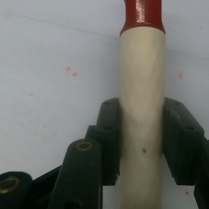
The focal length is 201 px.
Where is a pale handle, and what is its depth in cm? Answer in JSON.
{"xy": [142, 113], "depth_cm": 8.8}
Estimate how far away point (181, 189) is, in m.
0.12
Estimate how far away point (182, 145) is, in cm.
7.5
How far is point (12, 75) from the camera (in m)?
0.14
